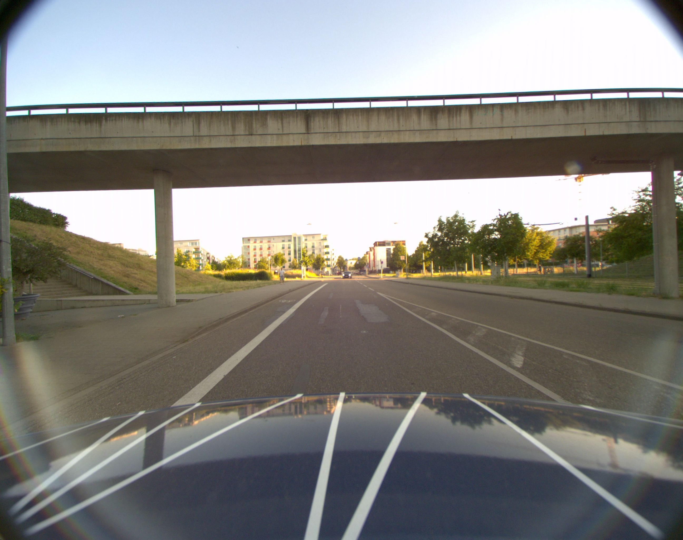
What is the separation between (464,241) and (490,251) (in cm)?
746

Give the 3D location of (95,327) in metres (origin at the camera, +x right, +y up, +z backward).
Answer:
(-7.18, -1.58, -6.96)

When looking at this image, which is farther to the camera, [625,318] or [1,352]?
[625,318]

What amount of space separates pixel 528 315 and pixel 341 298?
27.5 feet

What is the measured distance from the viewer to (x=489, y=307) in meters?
10.0

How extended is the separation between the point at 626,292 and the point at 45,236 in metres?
36.6

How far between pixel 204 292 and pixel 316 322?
13.0 meters

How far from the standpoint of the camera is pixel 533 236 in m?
43.1

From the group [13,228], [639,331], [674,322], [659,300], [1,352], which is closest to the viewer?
[1,352]

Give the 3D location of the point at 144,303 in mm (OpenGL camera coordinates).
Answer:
(-9321, -1444, -11284)

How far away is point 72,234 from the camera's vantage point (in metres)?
20.1

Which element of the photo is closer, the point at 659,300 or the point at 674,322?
the point at 674,322

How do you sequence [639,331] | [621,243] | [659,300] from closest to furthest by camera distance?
[639,331], [659,300], [621,243]

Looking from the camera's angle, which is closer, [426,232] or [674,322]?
[674,322]

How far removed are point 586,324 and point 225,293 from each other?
56.1ft

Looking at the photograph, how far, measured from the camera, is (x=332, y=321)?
7.59m

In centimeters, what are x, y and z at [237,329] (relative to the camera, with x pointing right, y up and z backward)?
(-302, -162, -688)

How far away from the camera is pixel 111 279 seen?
15.6m

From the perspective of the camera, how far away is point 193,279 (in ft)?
83.0

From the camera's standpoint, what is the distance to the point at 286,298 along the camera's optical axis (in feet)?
45.2

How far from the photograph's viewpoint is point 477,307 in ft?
33.1

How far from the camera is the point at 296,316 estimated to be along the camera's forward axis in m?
8.70

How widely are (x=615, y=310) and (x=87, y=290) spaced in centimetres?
2560
